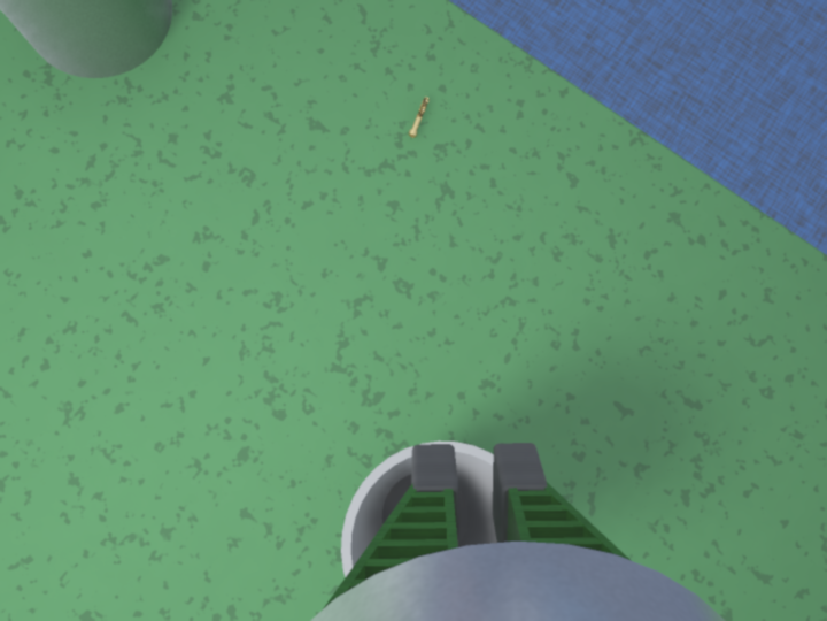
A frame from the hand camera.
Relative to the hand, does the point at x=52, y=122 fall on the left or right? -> left
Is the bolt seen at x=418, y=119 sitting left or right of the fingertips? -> left
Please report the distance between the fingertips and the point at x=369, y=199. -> 23.8 centimeters
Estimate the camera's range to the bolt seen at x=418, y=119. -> 36.9 centimeters
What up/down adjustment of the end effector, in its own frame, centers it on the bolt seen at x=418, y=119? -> 5.3 centimeters up
